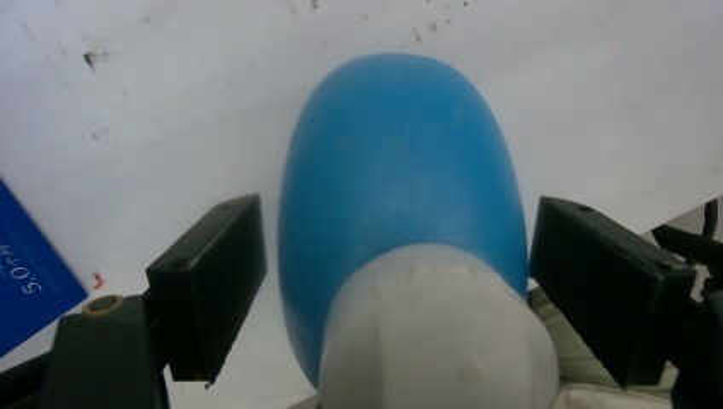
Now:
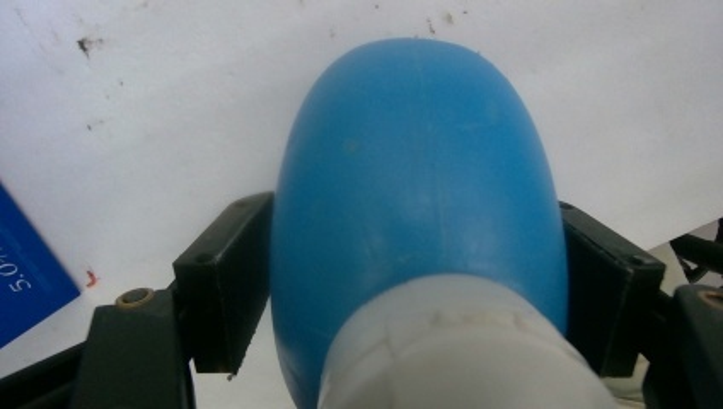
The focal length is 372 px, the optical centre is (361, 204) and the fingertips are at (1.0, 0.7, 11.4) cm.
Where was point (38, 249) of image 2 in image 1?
[47, 254]
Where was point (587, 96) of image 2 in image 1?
[565, 97]
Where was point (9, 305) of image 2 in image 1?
[22, 307]
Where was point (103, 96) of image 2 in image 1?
[108, 106]
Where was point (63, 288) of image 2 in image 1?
[72, 291]
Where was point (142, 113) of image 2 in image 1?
[145, 121]
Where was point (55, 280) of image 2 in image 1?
[64, 283]
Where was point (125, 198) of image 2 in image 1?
[130, 203]
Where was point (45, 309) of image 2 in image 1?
[55, 310]
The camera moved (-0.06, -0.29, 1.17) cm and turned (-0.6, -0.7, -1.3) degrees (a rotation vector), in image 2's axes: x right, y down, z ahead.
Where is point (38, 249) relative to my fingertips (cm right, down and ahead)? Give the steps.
Match in image 1: (47, 254)
Lens distortion: small
Corrected for the turn = (47, 254) rotated by (0.6, 0.7, 1.3) degrees = (54, 243)
Parallax in x = 54 - 38 = 16 px
Pixels from centre = 54 - 361 = -307 px
Depth = (focal length × move right - pixels from centre × move ahead) / parallax = (372 × (-0.06) - (-307) × 1.17) / 16 = (-22.32 - (-359.19)) / 16 = 336.87 / 16 = 21.1 cm
Right of the camera ≈ -18.6 cm
Down from the camera ≈ 2.6 cm
From the fingertips = (right, down, depth) - fingertips = (-18.6, 2.6, 21.1) - (1.0, 0.7, 11.4) = (-19.6, 1.9, 9.7) cm
Between the fingers? no
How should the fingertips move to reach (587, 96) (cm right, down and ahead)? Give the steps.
Match in image 1: (565, 97)
Lens distortion: small
Corrected for the turn = (565, 97) rotated by (0.6, 0.7, 1.3) degrees = (574, 97)
Parallax in x = 574 - 587 = -13 px
Pixels from centre = 574 - 361 = 213 px
Depth = (focal length × move right - pixels from centre × move ahead) / parallax = (372 × (-0.06) - 213 × 1.17) / (-13) = (-22.32 - 249.21) / (-13) = -271.53 / (-13) = 20.9 cm
Right of the camera ≈ 12.9 cm
Down from the camera ≈ -6.2 cm
From the fingertips = (right, down, depth) - fingertips = (12.9, -6.2, 20.9) - (1.0, 0.7, 11.4) = (11.9, -6.9, 9.5) cm
Between the fingers? no
